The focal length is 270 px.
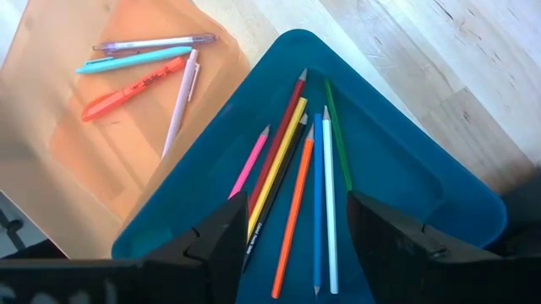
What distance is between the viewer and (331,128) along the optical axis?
0.244 meters

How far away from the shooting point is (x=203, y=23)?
26.7 cm

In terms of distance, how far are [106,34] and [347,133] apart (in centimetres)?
27.7

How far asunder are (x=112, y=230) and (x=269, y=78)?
0.258 m

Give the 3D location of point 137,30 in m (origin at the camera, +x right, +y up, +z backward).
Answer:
(-0.140, 0.130, -0.287)

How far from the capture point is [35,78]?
0.326 m

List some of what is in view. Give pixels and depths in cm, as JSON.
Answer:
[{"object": "orange tray", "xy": [85, 160], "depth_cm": 32.2}, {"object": "blue tray", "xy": [423, 181], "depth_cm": 23.2}]

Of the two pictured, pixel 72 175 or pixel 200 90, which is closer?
pixel 200 90

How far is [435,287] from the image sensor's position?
0.183 feet

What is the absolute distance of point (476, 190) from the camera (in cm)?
18.1

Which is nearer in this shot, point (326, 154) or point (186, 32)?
point (326, 154)

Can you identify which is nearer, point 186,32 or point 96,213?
point 186,32

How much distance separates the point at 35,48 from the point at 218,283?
40.1 centimetres

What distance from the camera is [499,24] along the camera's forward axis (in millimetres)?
209

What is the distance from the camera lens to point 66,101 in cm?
32.0

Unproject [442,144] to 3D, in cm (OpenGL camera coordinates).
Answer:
(14.4, 0.8, -22.8)

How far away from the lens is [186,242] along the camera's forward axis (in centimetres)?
6.5

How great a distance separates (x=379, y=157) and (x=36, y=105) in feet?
1.290
